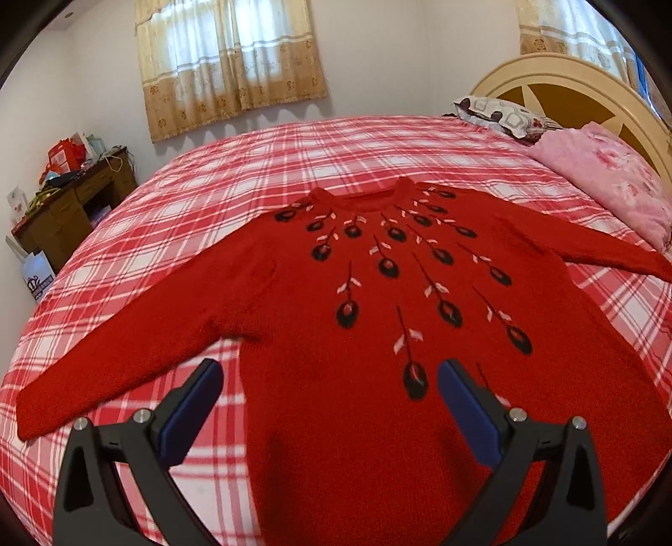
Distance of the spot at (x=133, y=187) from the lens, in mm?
about 1717 mm

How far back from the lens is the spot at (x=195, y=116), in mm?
about 1540 mm

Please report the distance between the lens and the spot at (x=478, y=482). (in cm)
about 10.2 cm

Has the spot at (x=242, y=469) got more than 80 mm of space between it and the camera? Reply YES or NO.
YES

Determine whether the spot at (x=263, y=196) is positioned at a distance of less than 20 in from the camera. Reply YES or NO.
YES

